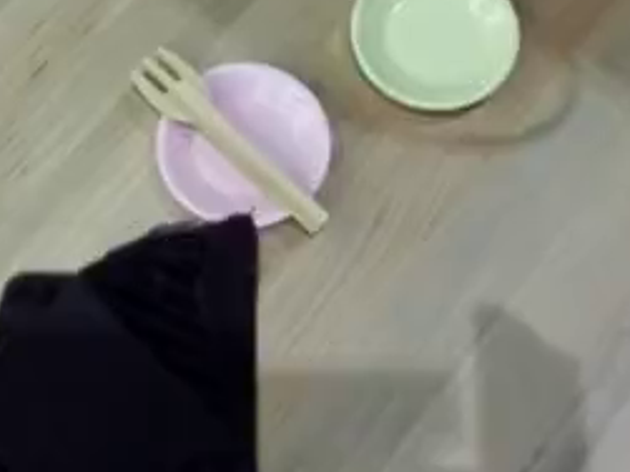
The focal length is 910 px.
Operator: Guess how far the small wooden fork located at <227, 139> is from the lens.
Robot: ~0.408 m.
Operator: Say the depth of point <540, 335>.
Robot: ~0.412 m.
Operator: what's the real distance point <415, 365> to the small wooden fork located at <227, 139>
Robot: ~0.129 m.
